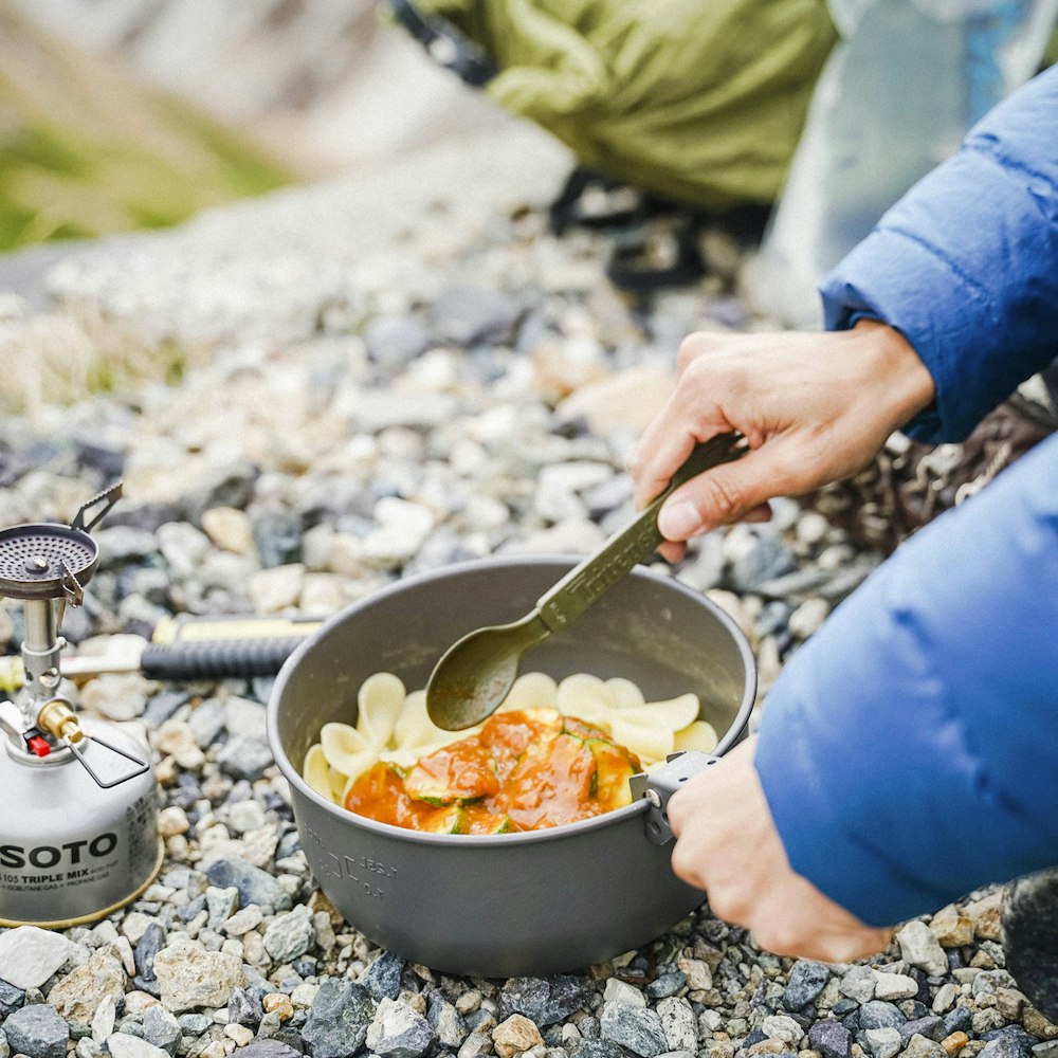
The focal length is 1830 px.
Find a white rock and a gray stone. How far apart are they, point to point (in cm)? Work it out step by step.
White rock: at (117, 695), depth ≈ 79.6 cm
Gray stone: at (474, 315), depth ≈ 114.4 cm
Difference in the image plane ≈ 25.2 cm
Depth difference = 114.4 − 79.6 = 34.8 cm
Total distance = √(difference in the image plane² + depth difference²) = √(25.2² + 34.8²) = 43.0 cm
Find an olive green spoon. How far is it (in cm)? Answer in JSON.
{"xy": [553, 612], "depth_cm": 66.8}
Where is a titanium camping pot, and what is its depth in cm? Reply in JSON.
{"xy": [505, 871], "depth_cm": 60.0}
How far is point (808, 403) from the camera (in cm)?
66.0
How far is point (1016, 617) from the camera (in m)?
0.48
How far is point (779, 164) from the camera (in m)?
1.17
